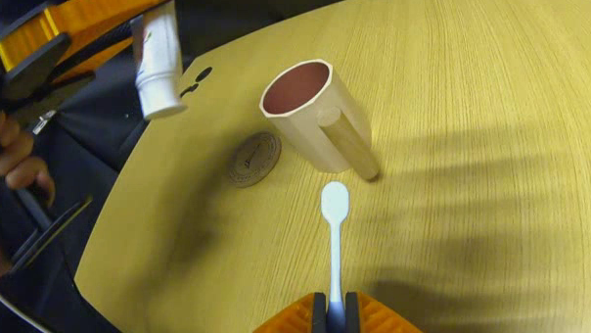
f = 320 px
[request] For the surface at (571,186) and the surface at (563,302), which is farther from the camera?
A. the surface at (571,186)
B. the surface at (563,302)
[reply] A
[request] Tell me the distance between the camera and the surface at (220,199).
A. 583 mm
B. 402 mm
[reply] B
[request] Please tell me whether the surface at (277,278) or the surface at (469,246) is farther from the camera.
A. the surface at (469,246)
B. the surface at (277,278)
[reply] B
[request] Can you tell how far the surface at (497,65) is from the camera?
A. 130 mm
B. 616 mm
C. 60 mm
D. 283 mm
[reply] D
[request] Estimate the distance from the camera to the surface at (383,106).
A. 235 mm
B. 342 mm
[reply] B
